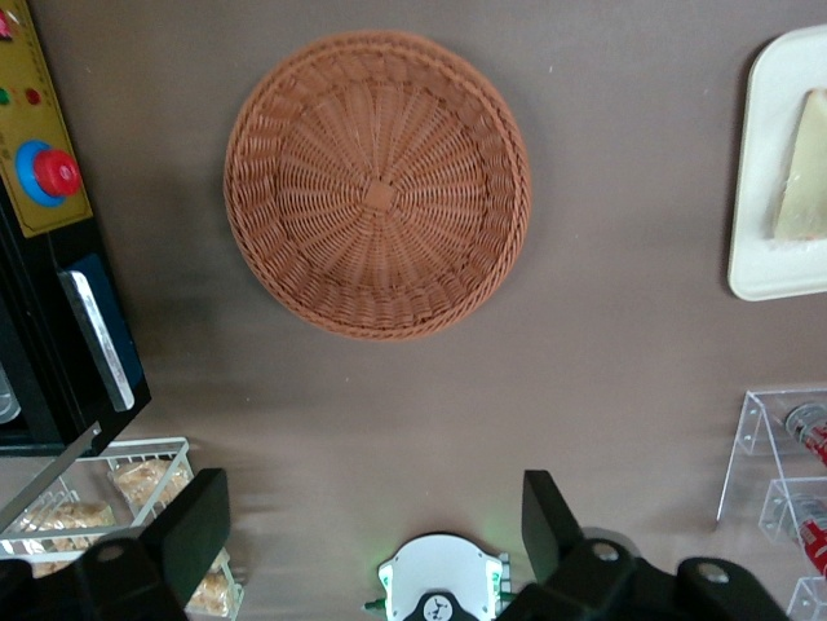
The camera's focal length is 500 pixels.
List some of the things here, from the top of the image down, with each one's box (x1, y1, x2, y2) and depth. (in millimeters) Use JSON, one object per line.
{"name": "black toaster oven", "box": [0, 0, 150, 455], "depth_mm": 481}
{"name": "white rectangular tray", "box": [729, 25, 827, 300], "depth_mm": 471}
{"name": "round wicker basket", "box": [225, 31, 530, 340], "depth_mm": 511}
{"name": "clear acrylic can rack", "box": [712, 387, 827, 621], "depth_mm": 673}
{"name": "clear acrylic can rack", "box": [0, 437, 244, 621], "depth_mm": 704}
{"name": "packaged bread", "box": [110, 459, 190, 507], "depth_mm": 660}
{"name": "packaged bread", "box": [18, 502, 116, 554], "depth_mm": 599}

